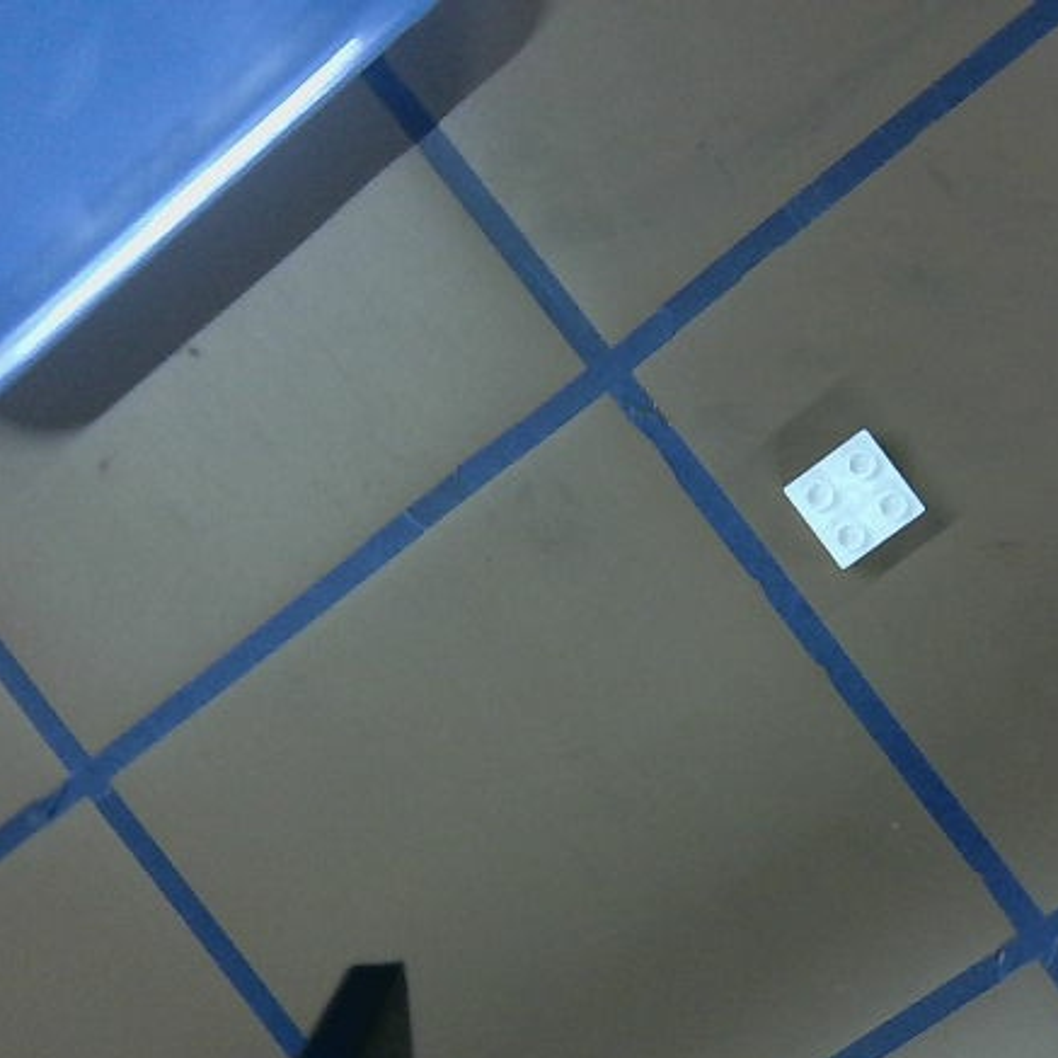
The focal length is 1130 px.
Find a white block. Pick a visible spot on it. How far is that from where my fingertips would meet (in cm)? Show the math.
Where the fingertips would meet: at (743, 986), depth ≈ 16.0 cm
White block: at (853, 497), depth ≈ 34.7 cm
Forward = object depth - fingertip depth = 34.7 - 16.0 = 18.7 cm
Right of the fingertips ≈ 4.7 cm
Down from the fingertips ≈ -8.3 cm
Distance = sqrt(forward^2 + right^2 + down^2) = sqrt(18.7^2 + 4.7^2 + (-8.3)^2) = 21.0 cm
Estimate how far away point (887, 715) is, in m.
0.372
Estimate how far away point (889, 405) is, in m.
0.361
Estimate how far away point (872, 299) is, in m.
0.358
